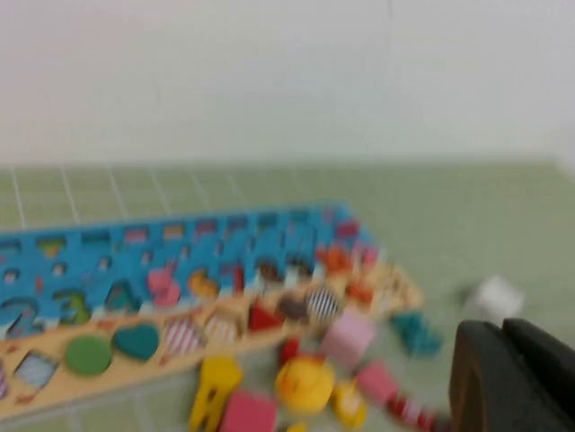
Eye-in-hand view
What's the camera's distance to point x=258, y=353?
Its depth is about 47.9 centimetres.

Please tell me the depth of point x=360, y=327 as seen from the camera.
About 49.4 centimetres from the camera.

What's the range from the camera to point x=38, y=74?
Maybe 53.1 centimetres.

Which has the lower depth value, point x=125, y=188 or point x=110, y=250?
Point x=110, y=250 is closer to the camera.

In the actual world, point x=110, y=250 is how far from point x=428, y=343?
I'd say 32.4 centimetres.

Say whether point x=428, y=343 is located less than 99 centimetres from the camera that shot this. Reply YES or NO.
YES

